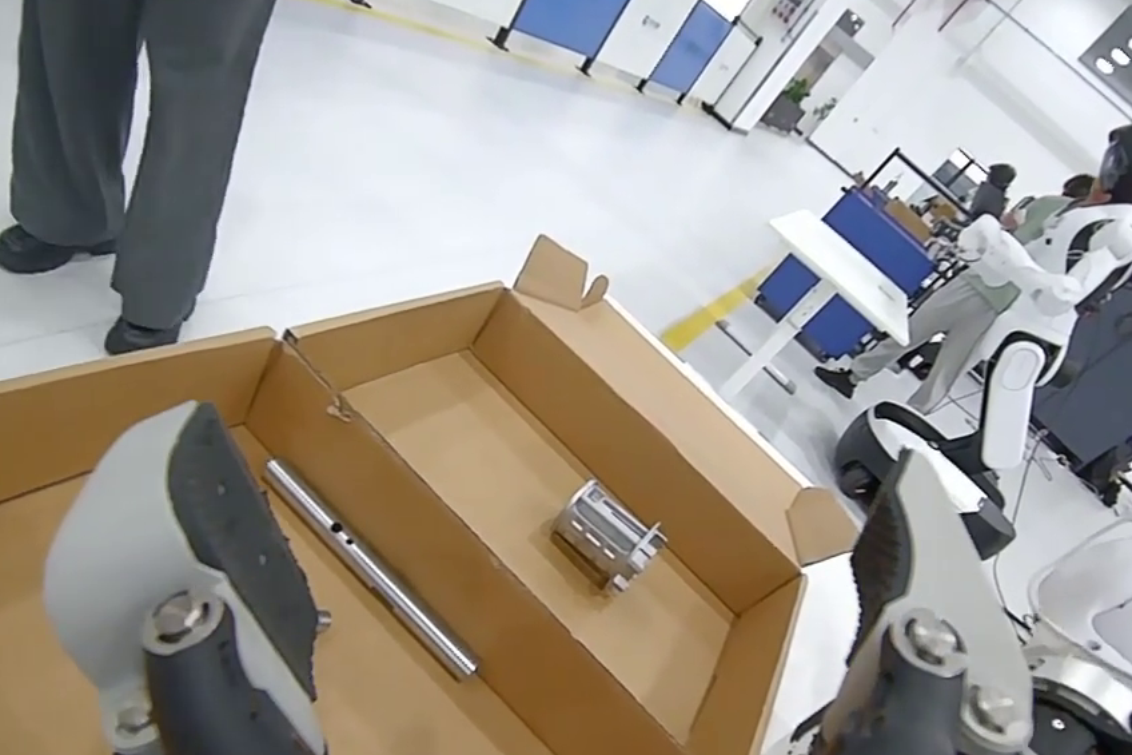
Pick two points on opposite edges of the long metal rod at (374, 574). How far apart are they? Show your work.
Real size ≈ 15.1 cm
Edges: (267, 463), (471, 674)
Apparent size = sqrt((471 - 267)^2 + (674 - 463)^2) = 293 px
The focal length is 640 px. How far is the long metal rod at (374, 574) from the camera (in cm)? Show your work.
Depth = focal length * real size / apparent size = 640 * 15.1 / 293 = 33.0 cm
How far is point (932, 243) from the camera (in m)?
3.034
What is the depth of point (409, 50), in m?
3.147
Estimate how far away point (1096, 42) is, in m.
5.177
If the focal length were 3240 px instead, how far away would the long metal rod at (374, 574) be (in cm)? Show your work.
Depth = focal length * real size / apparent size = 3240 * 15.1 / 293 = 167.0 cm
